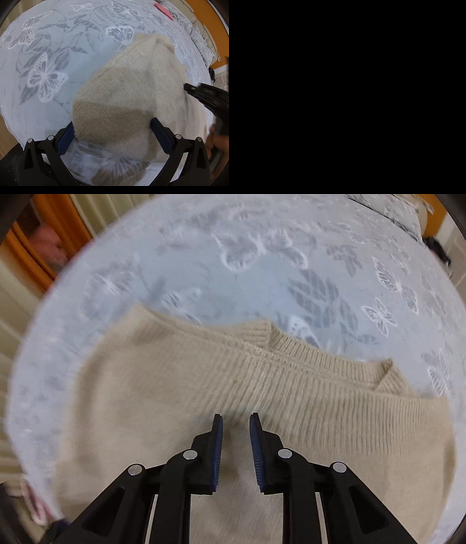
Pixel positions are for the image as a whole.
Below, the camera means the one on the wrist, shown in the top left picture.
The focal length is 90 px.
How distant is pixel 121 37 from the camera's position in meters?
0.15

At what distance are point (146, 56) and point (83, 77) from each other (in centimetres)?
9.4

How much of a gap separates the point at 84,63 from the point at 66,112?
74 millimetres

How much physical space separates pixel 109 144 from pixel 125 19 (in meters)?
0.28

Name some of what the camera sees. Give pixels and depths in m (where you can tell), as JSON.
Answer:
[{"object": "grey pillows", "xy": [200, 35]}, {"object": "butterfly-print bed cover", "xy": [57, 43], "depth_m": 0.108}, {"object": "beige knit sweater", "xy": [129, 86], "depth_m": 0.097}]

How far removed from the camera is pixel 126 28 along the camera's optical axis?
17.0cm

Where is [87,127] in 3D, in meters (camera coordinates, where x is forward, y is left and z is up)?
(0.074, 0.024, -0.031)

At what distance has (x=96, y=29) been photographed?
5.47 inches

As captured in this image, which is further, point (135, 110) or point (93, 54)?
point (93, 54)

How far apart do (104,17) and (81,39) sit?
0.338 ft

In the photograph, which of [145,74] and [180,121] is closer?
[145,74]

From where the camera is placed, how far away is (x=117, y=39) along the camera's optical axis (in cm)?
15.1

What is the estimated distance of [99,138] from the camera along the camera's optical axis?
0.252ft

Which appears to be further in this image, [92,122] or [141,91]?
[141,91]

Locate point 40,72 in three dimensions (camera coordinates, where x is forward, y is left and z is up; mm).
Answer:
(93, 108, 31)

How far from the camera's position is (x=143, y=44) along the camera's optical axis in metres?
0.12

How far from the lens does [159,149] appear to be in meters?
0.11

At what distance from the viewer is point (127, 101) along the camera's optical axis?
0.310ft
